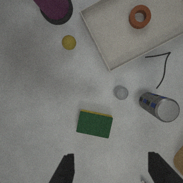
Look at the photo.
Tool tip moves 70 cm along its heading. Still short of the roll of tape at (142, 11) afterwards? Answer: No.
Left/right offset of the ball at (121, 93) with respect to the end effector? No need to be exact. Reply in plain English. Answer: Compared with the fingertips, the ball at (121, 93) sits off to the side by 5 cm to the right.
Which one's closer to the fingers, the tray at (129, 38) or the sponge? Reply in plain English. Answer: Between the tray at (129, 38) and the sponge, my fingertips are closest to the sponge.
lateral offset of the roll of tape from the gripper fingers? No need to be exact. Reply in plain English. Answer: The left-right offset of the roll of tape with respect to the end effector is 11 cm to the right.
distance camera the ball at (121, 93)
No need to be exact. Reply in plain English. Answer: The z-distance from the camera to the ball at (121, 93) is 40 cm.
